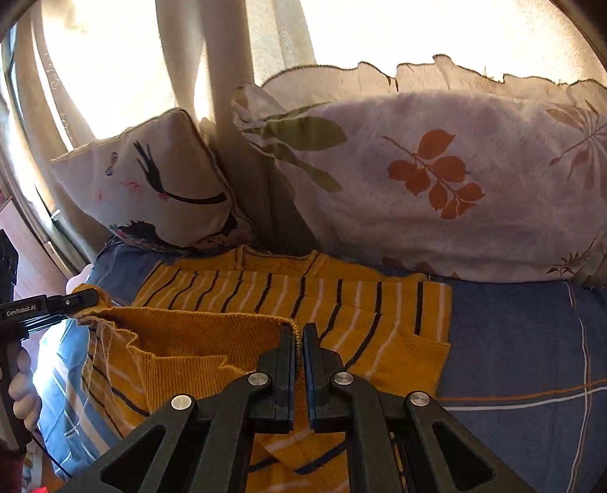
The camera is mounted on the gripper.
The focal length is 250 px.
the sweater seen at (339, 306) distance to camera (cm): 23.3
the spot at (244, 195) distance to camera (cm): 35.5
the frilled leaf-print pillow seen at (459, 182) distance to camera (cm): 16.9
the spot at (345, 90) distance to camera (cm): 18.3
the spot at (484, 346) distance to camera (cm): 18.0
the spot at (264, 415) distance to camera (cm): 6.0
